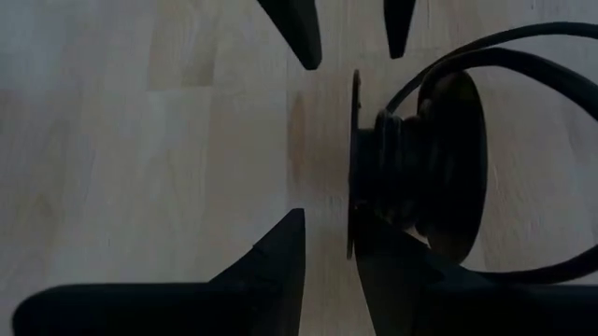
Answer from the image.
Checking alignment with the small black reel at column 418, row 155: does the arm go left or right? Right.
